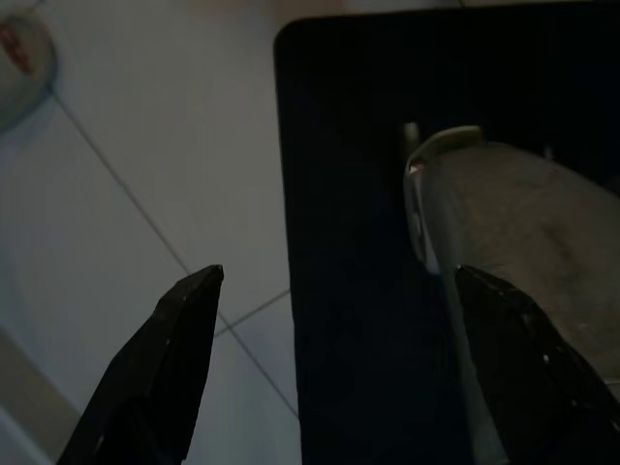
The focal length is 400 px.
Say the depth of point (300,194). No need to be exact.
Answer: 0.60 metres.
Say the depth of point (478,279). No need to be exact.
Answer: 0.10 metres.
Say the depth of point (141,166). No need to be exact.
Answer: 0.60 metres.
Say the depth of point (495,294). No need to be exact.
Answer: 0.09 metres.
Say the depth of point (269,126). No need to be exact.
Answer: 0.58 metres.
